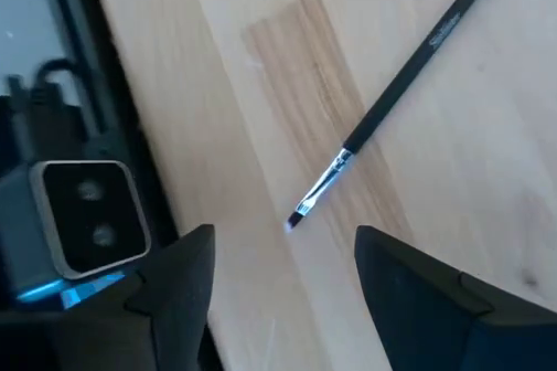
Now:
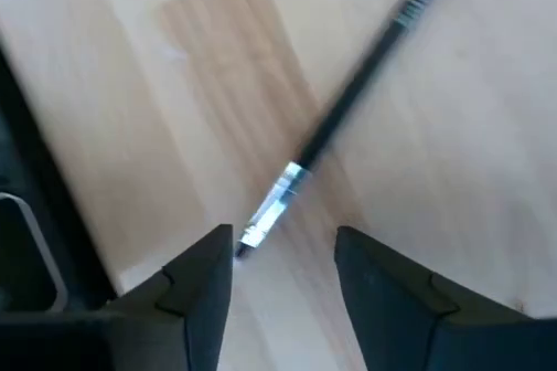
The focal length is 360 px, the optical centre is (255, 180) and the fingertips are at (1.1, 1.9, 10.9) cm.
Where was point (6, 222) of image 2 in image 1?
[114, 181]
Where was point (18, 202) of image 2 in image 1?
[123, 169]
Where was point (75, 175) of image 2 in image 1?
[164, 159]
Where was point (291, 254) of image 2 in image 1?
[334, 222]
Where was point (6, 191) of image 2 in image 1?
[115, 159]
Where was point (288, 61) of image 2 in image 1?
[342, 71]
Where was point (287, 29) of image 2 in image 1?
[342, 46]
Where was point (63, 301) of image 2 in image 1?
[149, 249]
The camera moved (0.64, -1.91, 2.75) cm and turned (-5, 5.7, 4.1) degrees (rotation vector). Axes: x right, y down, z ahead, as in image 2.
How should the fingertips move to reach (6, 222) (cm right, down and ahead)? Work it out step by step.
Same point in image 1: (114, 181)
Lens distortion: small
Without the rotation = (114, 181) rotated by (5, -5.7, -4.1) degrees = (70, 161)
Parallax in x = 70 − 6 = 64 px
Pixels from centre = 70 − 255 = -185 px
Depth = (focal length × move right − pixels from centre × move ahead) / parallax = (360 × 0.64 − (-185) × 2.75) / 64 = (230.4 − (-508.75)) / 64 = 739.15 / 64 = 11.5 cm
Right of the camera ≈ -8.1 cm
Down from the camera ≈ 1.4 cm
From the fingertips = (right, down, depth) − fingertips = (-8.1, 1.4, 11.5) − (1.1, 1.9, 10.9) = (-9.2, -0.5, 0.6) cm
Between the fingers? no
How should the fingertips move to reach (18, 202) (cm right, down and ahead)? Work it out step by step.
Same point in image 1: (123, 169)
Lens distortion: small
Without the rotation = (123, 169) rotated by (5, -5.7, -4.1) degrees = (78, 148)
Parallax in x = 78 − 18 = 60 px
Pixels from centre = 78 − 255 = -177 px
Depth = (focal length × move right − pixels from centre × move ahead) / parallax = (360 × 0.64 − (-177) × 2.75) / 60 = (230.4 − (-486.75)) / 60 = 717.15 / 60 = 12.0 cm
Right of the camera = (x − centre x) × depth / focal length = (18 − 255) × 12.0 / 360 = -7.9 cm
Down from the camera = (y − centre y) × depth / focal length = (202 − 180) × 12.0 / 360 = 0.7 cm
From the fingertips = (right, down, depth) − fingertips = (-7.9, 0.7, 12.0) − (1.1, 1.9, 10.9) = (-9.0, -1.2, 1.1) cm
Between the fingers? no
